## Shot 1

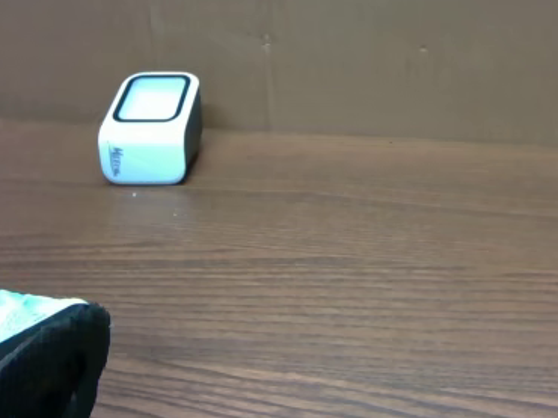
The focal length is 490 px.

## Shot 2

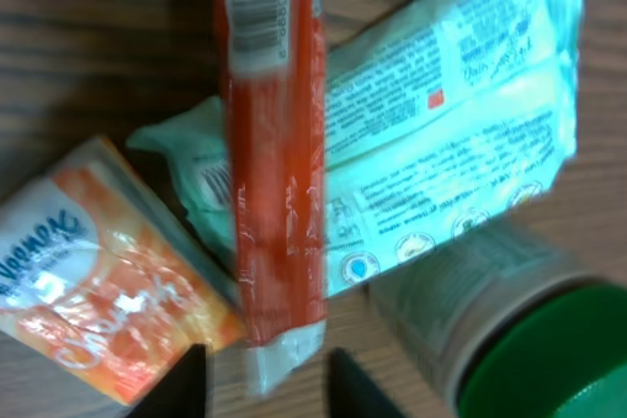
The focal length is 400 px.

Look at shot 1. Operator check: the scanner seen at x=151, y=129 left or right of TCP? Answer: Left
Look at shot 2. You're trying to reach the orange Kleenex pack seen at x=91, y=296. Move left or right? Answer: Left
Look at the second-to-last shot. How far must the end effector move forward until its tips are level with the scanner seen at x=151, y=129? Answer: Approx. 15.2 in
